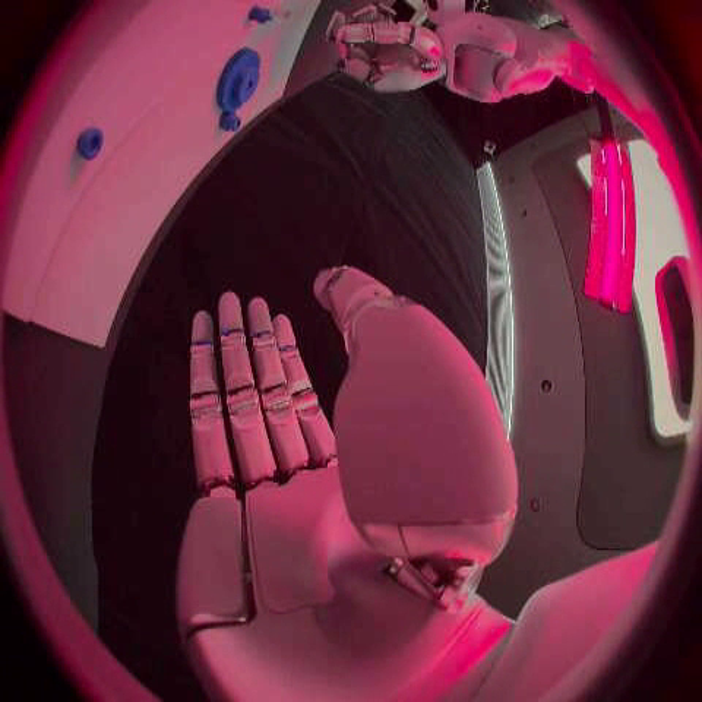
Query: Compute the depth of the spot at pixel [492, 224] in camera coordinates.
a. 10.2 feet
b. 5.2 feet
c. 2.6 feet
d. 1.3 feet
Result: b.
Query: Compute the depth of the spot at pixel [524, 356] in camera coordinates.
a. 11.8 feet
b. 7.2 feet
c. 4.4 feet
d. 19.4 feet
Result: c.
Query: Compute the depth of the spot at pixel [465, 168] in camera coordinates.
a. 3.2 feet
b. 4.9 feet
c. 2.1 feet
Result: b.
